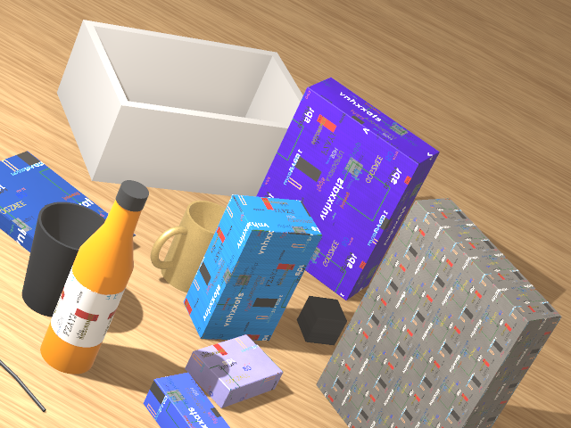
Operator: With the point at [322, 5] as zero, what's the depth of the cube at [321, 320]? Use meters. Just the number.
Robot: -0.85
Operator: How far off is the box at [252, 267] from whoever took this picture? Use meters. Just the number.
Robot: 1.67
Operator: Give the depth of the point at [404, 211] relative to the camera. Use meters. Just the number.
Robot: 1.87
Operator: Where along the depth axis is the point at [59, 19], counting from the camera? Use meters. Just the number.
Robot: 2.20
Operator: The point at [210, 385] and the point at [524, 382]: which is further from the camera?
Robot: point at [524, 382]
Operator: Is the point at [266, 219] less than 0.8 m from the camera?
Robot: no
